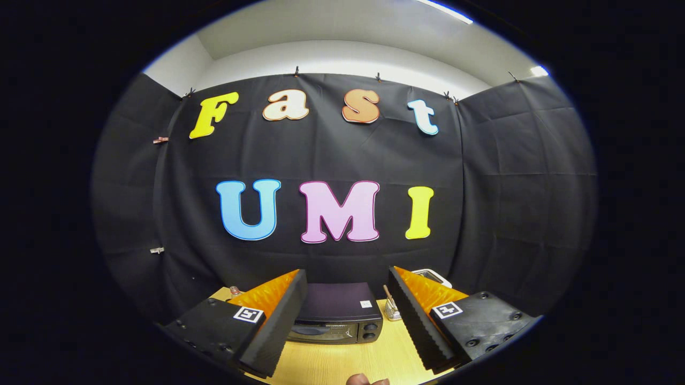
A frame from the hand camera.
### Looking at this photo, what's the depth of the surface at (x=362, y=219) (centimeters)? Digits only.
73.6

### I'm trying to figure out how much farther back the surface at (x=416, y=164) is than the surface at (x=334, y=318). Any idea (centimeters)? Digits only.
41.7

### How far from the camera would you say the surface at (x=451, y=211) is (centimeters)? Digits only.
76.9

